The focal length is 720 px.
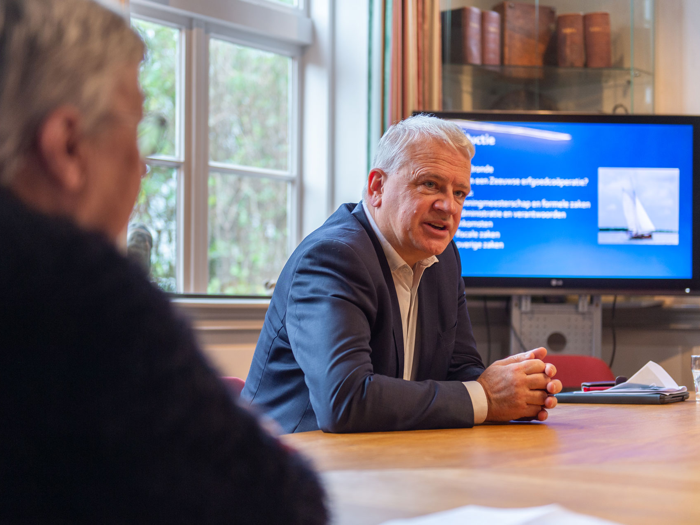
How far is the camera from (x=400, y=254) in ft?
6.17

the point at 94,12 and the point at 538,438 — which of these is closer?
the point at 94,12

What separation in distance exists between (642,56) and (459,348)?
241 cm

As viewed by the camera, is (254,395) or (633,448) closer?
(633,448)

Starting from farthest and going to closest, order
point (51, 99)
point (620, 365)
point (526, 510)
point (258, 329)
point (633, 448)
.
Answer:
point (620, 365) > point (258, 329) > point (633, 448) > point (526, 510) > point (51, 99)

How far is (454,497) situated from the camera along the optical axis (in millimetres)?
759

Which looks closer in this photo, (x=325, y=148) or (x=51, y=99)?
(x=51, y=99)

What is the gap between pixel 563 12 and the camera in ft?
12.1

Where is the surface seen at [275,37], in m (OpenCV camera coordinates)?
(-0.38, -1.13, 3.61)

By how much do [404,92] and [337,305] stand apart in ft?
7.42

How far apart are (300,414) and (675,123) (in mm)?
2642

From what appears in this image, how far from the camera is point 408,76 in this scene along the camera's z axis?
3.48m

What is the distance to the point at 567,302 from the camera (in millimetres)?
3631

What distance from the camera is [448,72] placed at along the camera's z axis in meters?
3.63

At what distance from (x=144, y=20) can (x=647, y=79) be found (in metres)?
2.46

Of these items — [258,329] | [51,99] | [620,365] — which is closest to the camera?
[51,99]

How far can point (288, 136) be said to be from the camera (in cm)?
373

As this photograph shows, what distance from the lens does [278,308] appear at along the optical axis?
1694 millimetres

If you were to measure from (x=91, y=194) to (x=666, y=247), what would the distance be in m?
3.27

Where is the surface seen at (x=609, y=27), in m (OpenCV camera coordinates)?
(1.29, -1.17, 3.60)

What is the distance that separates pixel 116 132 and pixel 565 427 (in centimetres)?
105

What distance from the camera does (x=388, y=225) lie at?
1.86 m

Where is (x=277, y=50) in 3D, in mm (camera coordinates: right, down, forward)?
(-369, -1080, 3644)
